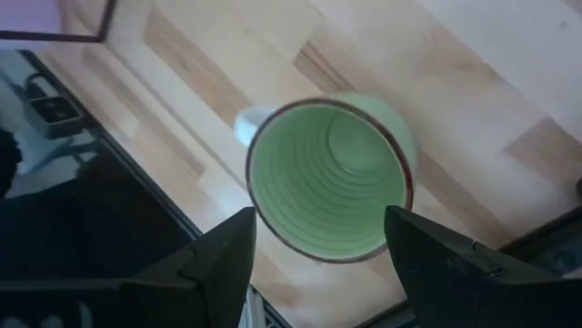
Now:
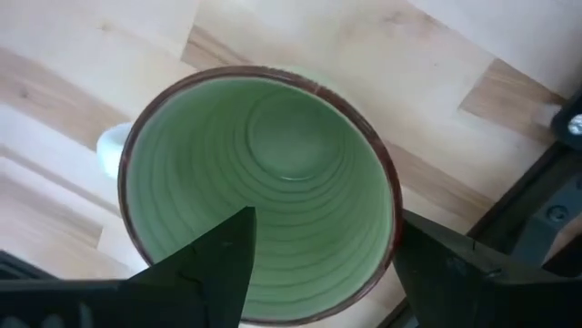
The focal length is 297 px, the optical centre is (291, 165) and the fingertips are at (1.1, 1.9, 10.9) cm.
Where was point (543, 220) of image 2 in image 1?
[551, 261]
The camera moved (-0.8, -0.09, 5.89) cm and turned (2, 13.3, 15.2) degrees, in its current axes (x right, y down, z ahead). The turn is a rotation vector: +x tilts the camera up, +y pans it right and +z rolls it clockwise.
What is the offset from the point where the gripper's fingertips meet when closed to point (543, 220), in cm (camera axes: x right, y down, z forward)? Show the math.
Same point in image 1: (551, 261)
Lens distortion: small
Corrected for the turn = (551, 261) rotated by (-2, -13.3, -15.2) degrees = (464, 204)
Shift in x = 464 - 543 = -79 px
Pixels from centre = 464 - 291 = 173 px
Depth = (focal length * move right - pixels from centre * move ahead) / shift = (297 * (-0.8) - 173 * 5.89) / (-79) = (-237.6 - 1018.97) / (-79) = -1256.57 / (-79) = 15.9 cm
Right of the camera ~ 13.7 cm
Down from the camera ~ 3.0 cm
Offset = (right, down, depth) - fingertips = (13.7, 3.0, 15.9) - (1.1, 1.9, 10.9) = (12.6, 1.1, 5.0) cm
Would the fingertips close on that exact spot? no
